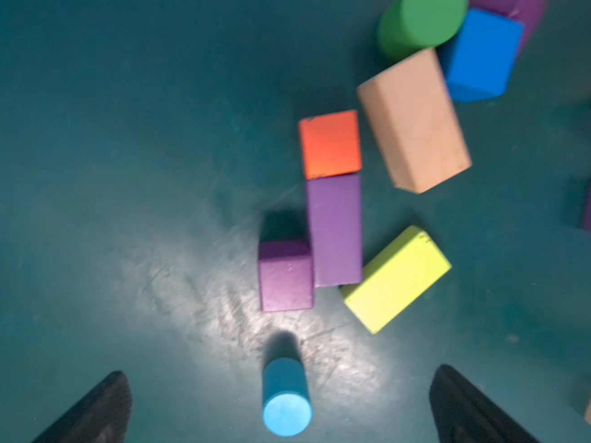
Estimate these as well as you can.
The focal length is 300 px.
tool-frame planar TCP move to the blue cylinder at (x=284, y=397):
right by 0 inches, then down by 3 inches
the purple cube at (x=285, y=276) distance along gripper axis:
3 inches
depth at the blue cylinder at (x=284, y=397):
7 inches
